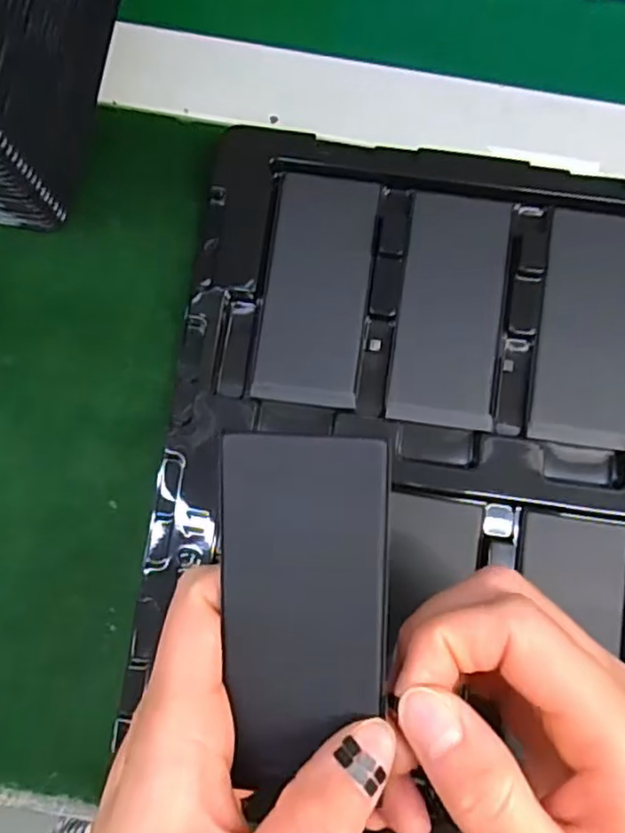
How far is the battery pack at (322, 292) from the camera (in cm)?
27.5
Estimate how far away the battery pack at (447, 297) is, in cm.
27.4
